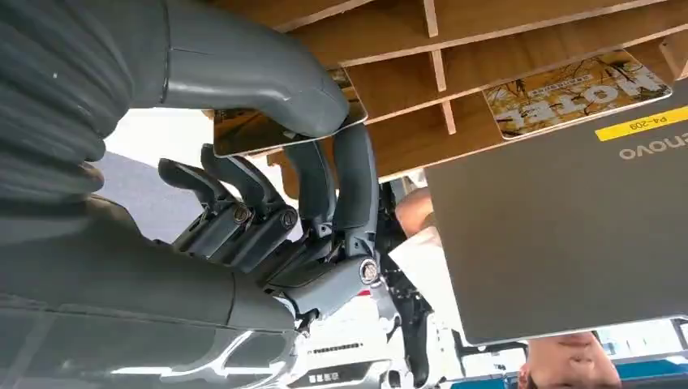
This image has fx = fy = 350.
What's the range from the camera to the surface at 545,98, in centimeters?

Approximately 13.4 centimeters.

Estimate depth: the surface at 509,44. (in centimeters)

It's roughly 15.2 centimeters from the lens.

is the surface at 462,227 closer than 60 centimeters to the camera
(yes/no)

Yes

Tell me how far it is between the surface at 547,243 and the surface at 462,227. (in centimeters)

They're about 6.1 centimeters apart.

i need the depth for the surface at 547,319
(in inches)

It's 9.2 inches away.

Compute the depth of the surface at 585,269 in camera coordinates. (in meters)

Maybe 0.241 meters.

